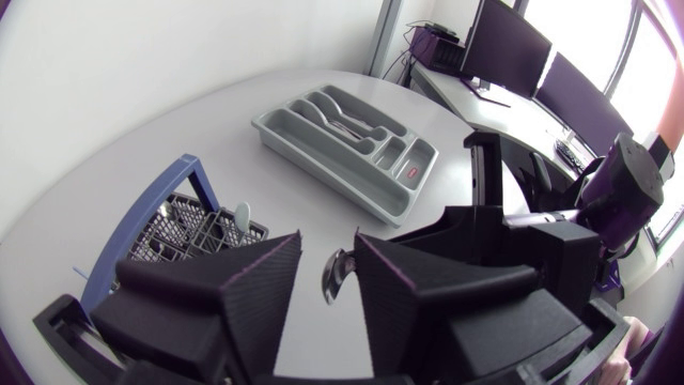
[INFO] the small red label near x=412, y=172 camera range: 53.1 centimeters.
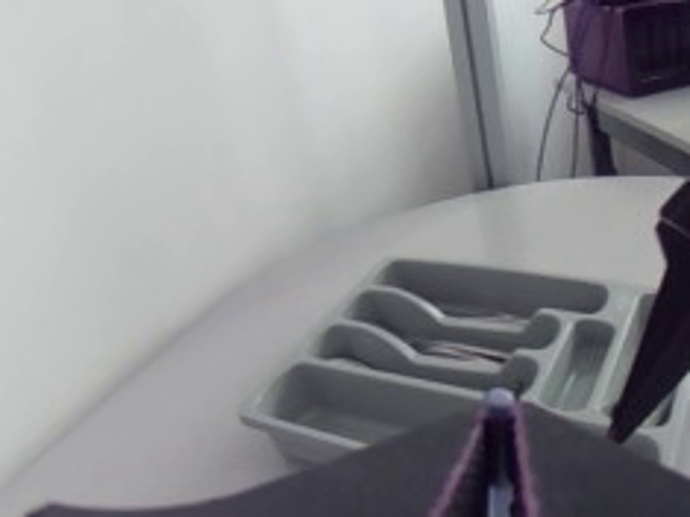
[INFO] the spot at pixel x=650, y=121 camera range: 112.9 centimeters.
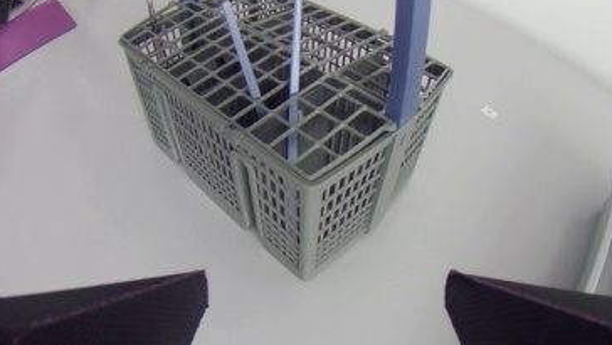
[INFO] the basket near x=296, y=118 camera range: 21.4 centimeters.
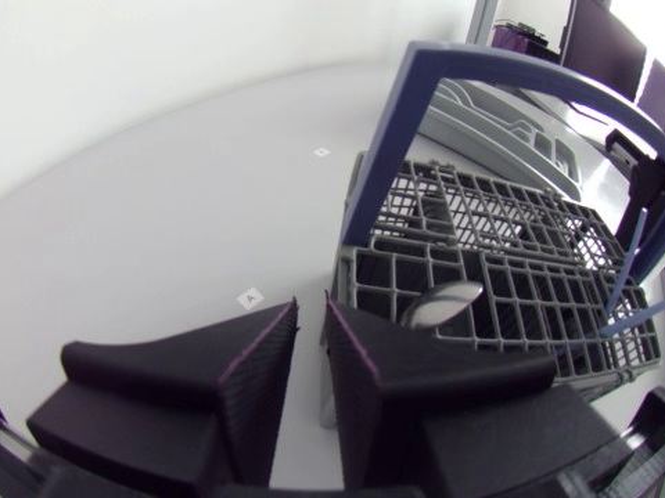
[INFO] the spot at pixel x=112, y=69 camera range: 32.5 centimeters.
